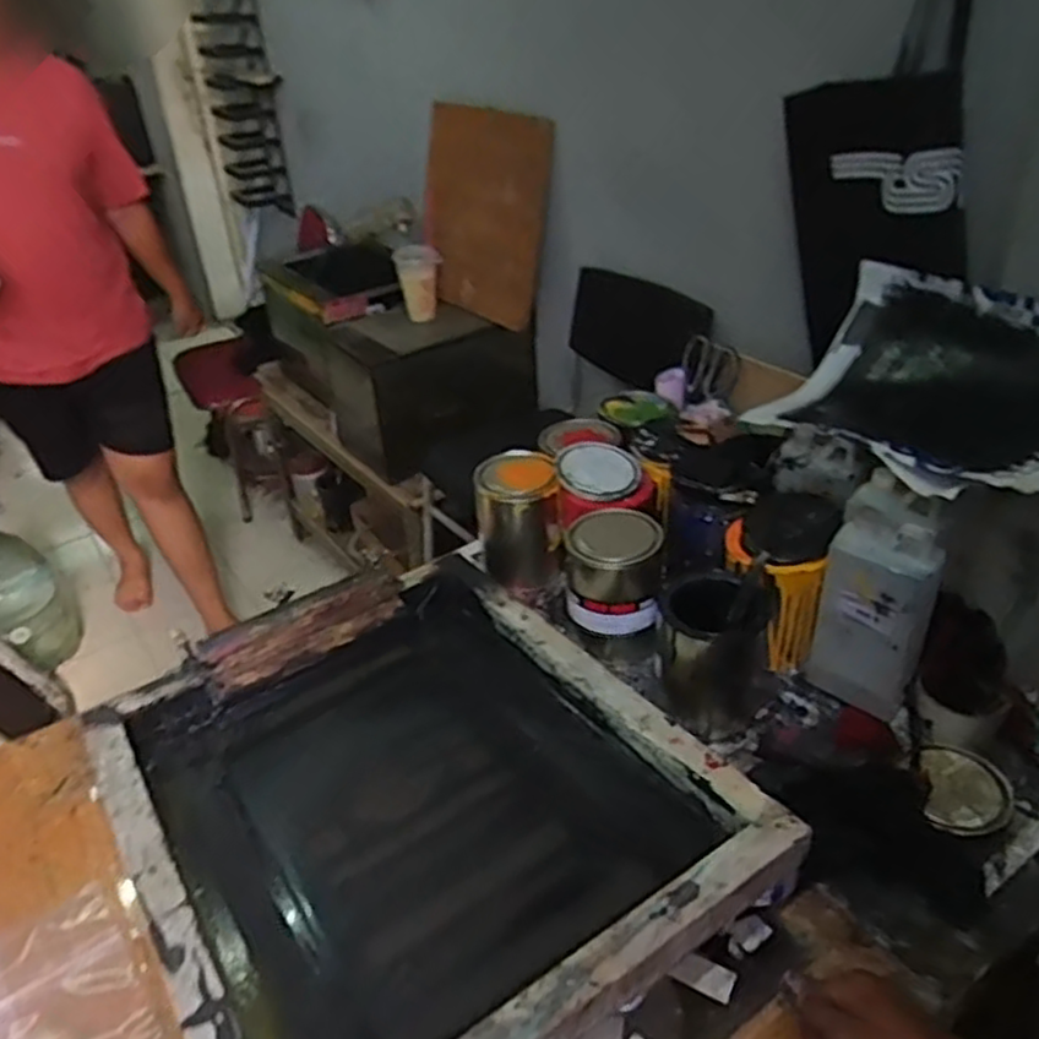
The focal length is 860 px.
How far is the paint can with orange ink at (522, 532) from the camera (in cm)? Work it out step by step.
Endpoints: (512, 451), (525, 597)
Real span ≈ 18.9 cm
Span in the image = √((525 − 512)² + (597 − 451)²) = 147 px
Depth = focal length × real span ÷ span in the image = 860 × 18.9 ÷ 147 = 110.6 cm
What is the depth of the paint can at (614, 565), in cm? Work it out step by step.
Endpoints: (614, 508), (614, 637)
Real span ≈ 14.7 cm
Span in the image = 637 − 508 = 129 px
Depth = focal length × real span ÷ span in the image = 860 × 14.7 ÷ 129 = 98.0 cm
